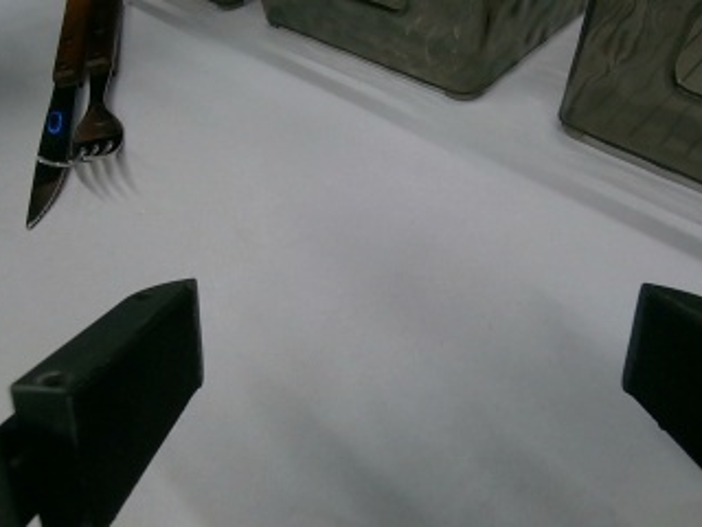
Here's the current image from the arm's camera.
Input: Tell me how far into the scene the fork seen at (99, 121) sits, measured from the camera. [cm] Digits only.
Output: 23.6
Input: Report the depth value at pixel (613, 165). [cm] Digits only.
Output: 17.9
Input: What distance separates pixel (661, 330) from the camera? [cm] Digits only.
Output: 7.5
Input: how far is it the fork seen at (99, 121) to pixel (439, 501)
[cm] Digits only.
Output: 22.7
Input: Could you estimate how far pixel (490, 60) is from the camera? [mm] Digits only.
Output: 207
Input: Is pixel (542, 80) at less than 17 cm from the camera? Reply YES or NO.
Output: NO.
